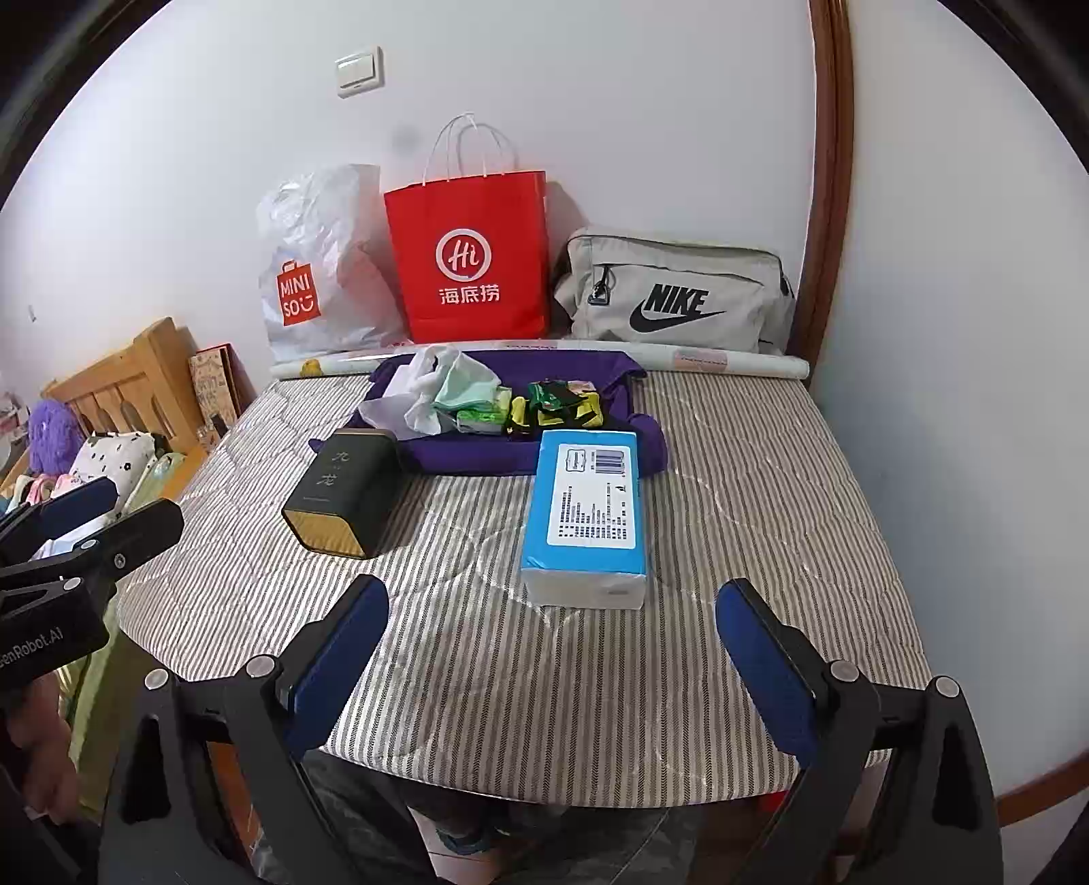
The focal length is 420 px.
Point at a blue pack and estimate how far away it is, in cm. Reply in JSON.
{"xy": [587, 508], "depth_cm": 32.2}
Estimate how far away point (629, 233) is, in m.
0.543
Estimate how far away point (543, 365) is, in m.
0.563
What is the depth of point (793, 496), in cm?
40.4
